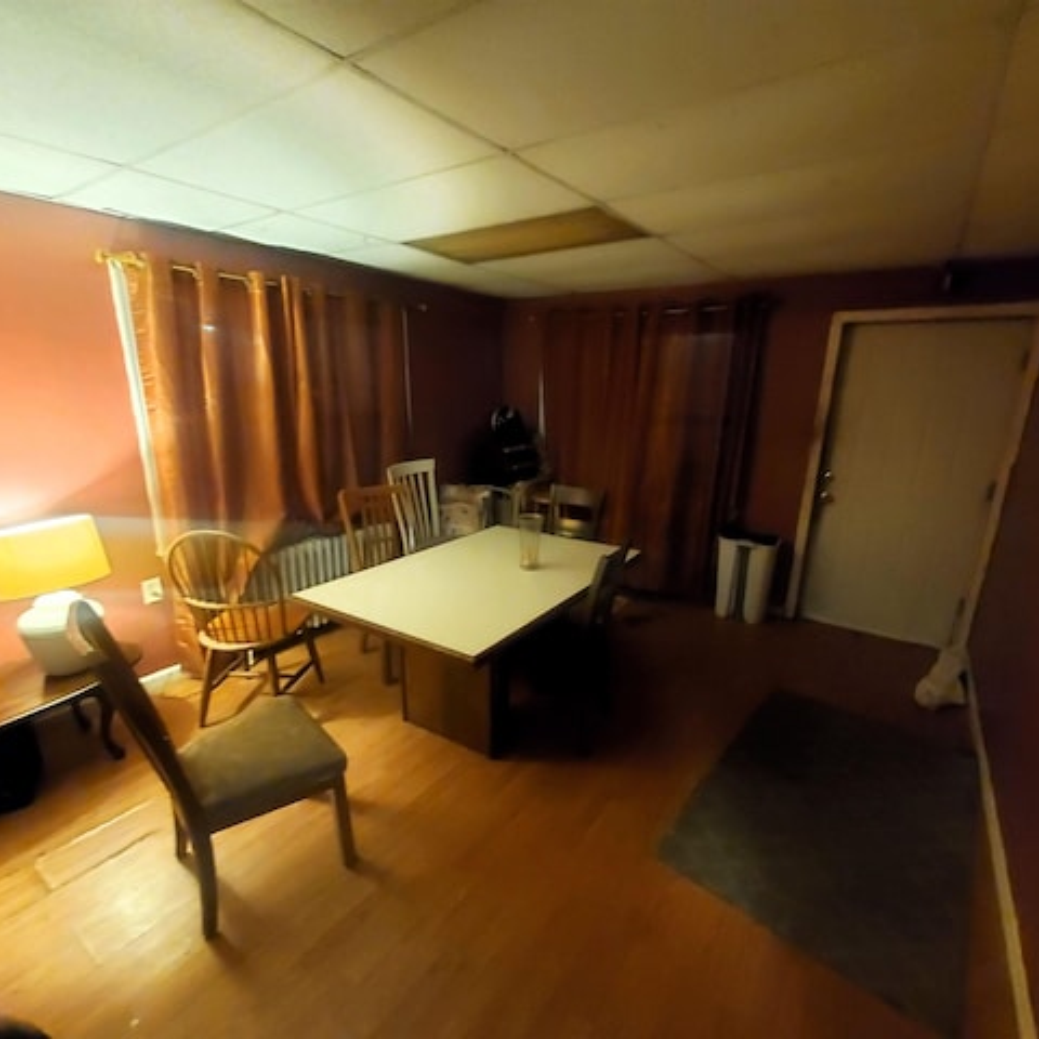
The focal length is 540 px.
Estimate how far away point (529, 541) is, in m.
2.514
